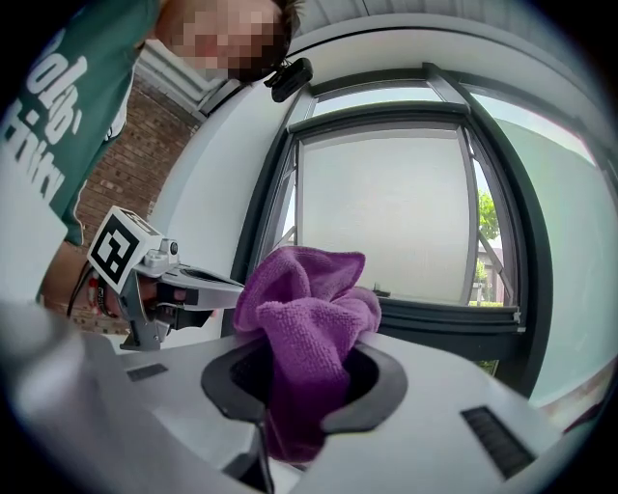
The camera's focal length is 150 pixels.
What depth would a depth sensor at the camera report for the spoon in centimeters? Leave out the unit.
Not in this picture
Do you see a bunched purple cloth anywhere? True or false?
True
